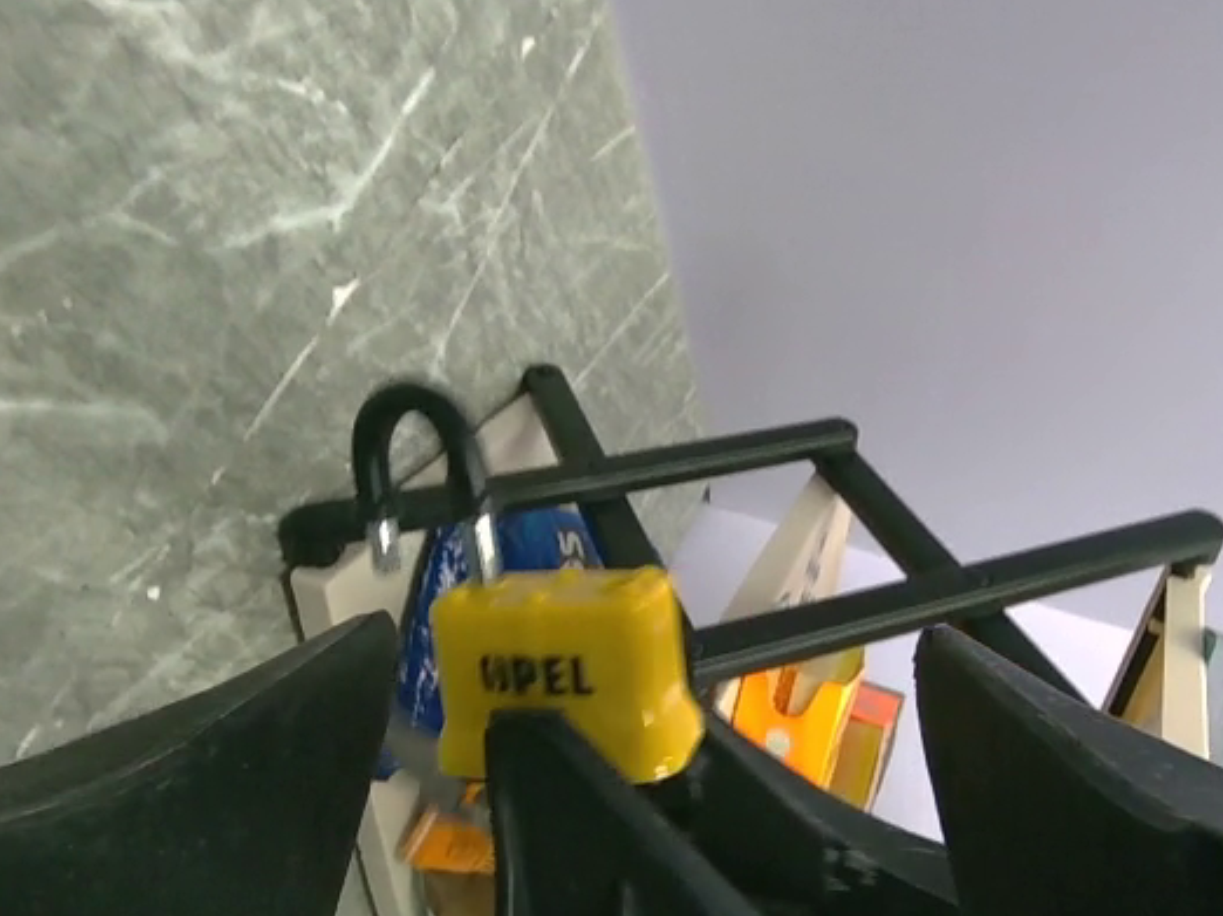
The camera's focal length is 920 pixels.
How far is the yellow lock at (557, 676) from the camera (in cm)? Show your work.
Real size ≈ 4.5 cm
Edges: (440, 680), (682, 673)
Apparent size = √((682 − 440)² + (680 − 673)²) = 242 px
Distance from the camera = focal length × real size ÷ apparent size = 920 × 4.5 ÷ 242 = 17.1 cm
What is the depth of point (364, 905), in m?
0.619
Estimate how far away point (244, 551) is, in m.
0.432
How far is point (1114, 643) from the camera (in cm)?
96.3
